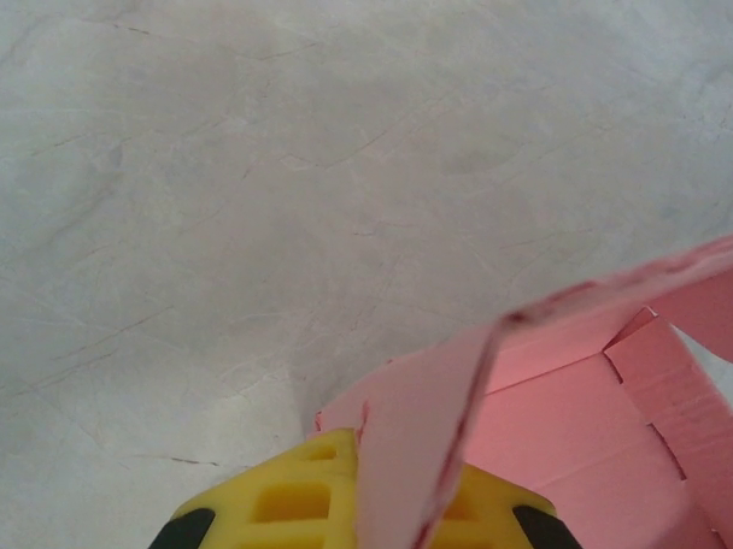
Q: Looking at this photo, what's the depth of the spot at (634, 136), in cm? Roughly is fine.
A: 28 cm
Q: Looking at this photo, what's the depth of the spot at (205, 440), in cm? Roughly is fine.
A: 18 cm
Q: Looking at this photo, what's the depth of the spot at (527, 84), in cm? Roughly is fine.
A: 27 cm
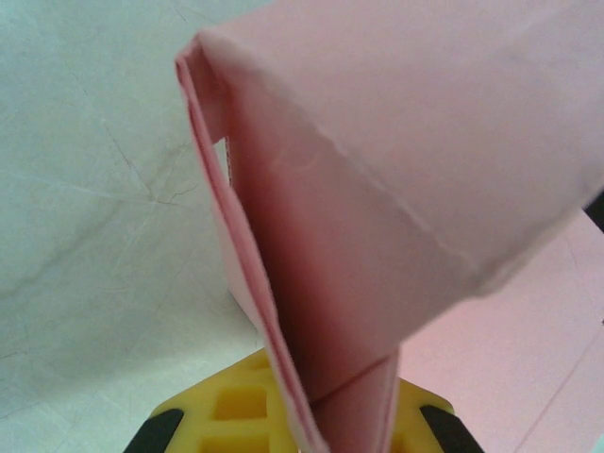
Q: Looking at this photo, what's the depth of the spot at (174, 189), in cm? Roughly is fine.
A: 13 cm
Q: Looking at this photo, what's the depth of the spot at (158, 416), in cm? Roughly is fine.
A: 6 cm
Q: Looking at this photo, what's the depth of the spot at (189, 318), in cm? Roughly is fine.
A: 12 cm
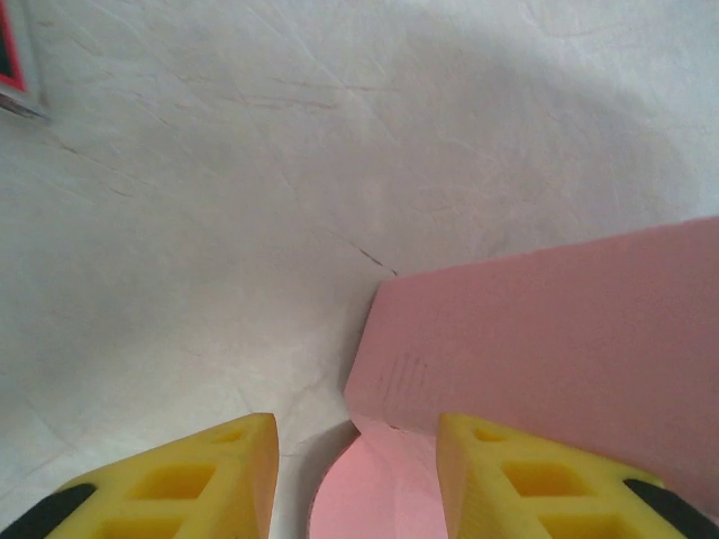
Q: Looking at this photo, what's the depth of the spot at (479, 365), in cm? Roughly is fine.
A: 10 cm
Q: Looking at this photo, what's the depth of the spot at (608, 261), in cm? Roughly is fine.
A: 8 cm
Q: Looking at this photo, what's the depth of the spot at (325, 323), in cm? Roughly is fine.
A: 14 cm
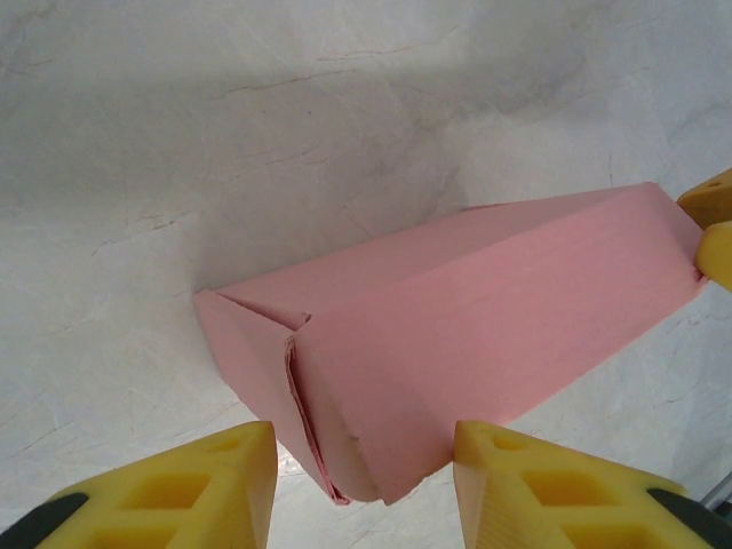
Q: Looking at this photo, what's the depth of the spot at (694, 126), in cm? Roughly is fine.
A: 38 cm
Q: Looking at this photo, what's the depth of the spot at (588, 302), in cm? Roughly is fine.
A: 13 cm
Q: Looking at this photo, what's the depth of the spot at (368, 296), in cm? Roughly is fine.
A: 10 cm
